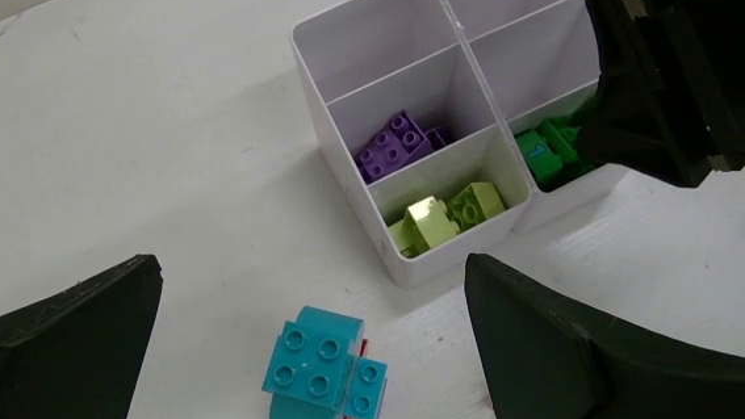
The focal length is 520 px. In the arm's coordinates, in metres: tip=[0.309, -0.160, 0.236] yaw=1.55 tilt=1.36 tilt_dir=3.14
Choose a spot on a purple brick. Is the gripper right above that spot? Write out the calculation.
Purple brick: at (398, 143)
Going straight down, the gripper lands at: (336, 337)
Offset right in the picture ≈ 0.039 m
Offset up in the picture ≈ 0.143 m
Picture right, in the arm's axes = (cos(yaw), sin(yaw)) = (cos(1.55), sin(1.55)) = (0.021, 1.000)
Picture up, in the arm's axes = (-sin(yaw), cos(yaw)) = (-1.000, 0.021)
Move = offset right × picture right + offset up × picture up = 0.039 × (0.021, 1.000) + 0.143 × (-1.000, 0.021) = (-0.142, 0.042) m
New position = tip + move = (0.309, -0.160) + (-0.142, 0.042) = (0.167, -0.118) m
Distance to move = √((-0.142)² + 0.042²) = 0.148 m
Lined up (within 0.02 m)? 0.148 ≥ 0.02, so no
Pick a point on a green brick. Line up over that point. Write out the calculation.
Green brick: at (544, 163)
Going straight down, the gripper lands at: (336, 337)
Offset right in the picture ≈ 0.129 m
Offset up in the picture ≈ 0.119 m
Picture right, in the arm's axes = (cos(yaw), sin(yaw)) = (cos(1.55), sin(1.55)) = (0.021, 1.000)
Picture up, in the arm's axes = (-sin(yaw), cos(yaw)) = (-1.000, 0.021)
Move = offset right × picture right + offset up × picture up = 0.129 × (0.021, 1.000) + 0.119 × (-1.000, 0.021) = (-0.116, 0.131) m
New position = tip + move = (0.309, -0.160) + (-0.116, 0.131) = (0.193, -0.029) m
Distance to move = √((-0.116)² + 0.131²) = 0.175 m
Lined up to begin with (within 0.02 m)? 0.175 ≥ 0.02, so no
